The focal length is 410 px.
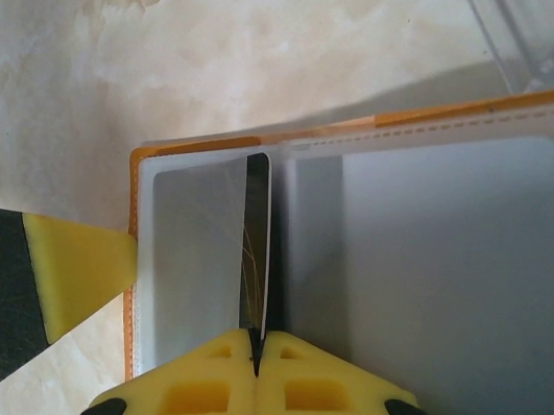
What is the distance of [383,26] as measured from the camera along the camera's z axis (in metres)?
0.091

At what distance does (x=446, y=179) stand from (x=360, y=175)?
18 millimetres

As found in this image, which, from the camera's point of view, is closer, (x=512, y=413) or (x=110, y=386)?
(x=512, y=413)

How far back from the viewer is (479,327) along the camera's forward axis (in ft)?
0.242

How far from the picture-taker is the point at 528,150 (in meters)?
0.071

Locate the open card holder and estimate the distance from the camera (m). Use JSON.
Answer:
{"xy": [423, 259], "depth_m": 0.079}

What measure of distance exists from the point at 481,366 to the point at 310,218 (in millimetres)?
44

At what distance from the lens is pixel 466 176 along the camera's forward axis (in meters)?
0.076

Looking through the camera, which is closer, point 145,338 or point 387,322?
point 387,322

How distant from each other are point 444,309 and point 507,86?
43 millimetres

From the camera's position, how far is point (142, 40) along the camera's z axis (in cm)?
14.4

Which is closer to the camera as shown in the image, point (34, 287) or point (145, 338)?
point (34, 287)

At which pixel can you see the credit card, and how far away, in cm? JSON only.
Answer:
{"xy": [258, 238], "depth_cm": 9.8}

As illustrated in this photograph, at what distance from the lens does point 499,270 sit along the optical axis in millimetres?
72

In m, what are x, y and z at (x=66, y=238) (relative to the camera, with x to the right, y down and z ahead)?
(-0.058, 0.008, 0.110)

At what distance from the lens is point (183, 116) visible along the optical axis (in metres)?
0.132

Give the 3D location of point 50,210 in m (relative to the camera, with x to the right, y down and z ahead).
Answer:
(-0.110, 0.001, 0.193)

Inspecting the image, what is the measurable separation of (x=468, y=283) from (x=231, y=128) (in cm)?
7.5

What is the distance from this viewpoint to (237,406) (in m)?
0.062
